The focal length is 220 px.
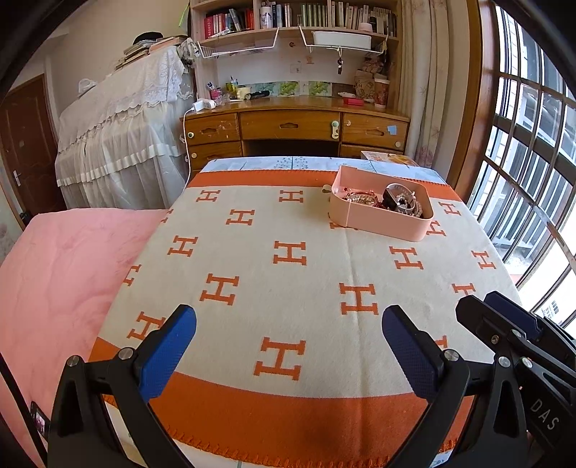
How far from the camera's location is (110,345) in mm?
201

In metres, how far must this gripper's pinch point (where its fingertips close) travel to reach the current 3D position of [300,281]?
0.148

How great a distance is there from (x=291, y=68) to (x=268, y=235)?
140.8 cm

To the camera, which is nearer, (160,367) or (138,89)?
(160,367)

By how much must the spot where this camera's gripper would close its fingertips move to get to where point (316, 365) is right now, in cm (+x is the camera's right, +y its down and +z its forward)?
(3.1, 8.8, 6.9)

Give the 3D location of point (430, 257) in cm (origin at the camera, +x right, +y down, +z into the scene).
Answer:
(22.3, 2.0, 29.2)

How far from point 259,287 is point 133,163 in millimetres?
1300

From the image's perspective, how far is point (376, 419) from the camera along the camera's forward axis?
15.0 cm

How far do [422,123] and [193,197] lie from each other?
1.055 metres

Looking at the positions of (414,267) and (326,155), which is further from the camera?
(326,155)

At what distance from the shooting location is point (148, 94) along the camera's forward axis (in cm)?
87.6

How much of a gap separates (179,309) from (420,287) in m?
0.284

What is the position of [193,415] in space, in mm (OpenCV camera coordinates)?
(-93, 171, 157)

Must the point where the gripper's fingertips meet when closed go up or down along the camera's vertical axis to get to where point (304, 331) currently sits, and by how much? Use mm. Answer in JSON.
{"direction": "down", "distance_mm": 60}

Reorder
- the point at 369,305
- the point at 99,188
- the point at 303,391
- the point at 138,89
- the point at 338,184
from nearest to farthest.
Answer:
the point at 303,391
the point at 369,305
the point at 338,184
the point at 138,89
the point at 99,188

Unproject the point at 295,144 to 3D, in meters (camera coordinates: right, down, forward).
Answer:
(0.044, -0.531, 1.094)

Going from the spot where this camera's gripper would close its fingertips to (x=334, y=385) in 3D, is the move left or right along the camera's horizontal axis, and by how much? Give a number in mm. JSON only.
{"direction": "right", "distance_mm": 48}

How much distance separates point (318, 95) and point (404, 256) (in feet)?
4.615

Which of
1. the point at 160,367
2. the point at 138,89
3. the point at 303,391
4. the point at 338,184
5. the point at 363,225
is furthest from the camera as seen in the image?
the point at 138,89

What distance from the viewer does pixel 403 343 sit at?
0.272 ft

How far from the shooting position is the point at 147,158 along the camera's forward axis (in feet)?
3.335

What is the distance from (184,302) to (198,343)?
63 mm

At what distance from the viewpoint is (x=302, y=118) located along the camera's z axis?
92.4 centimetres

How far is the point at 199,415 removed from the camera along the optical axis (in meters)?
0.158

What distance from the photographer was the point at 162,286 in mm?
276

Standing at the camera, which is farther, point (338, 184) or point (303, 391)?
point (338, 184)

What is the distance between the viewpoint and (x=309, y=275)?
28.4 centimetres
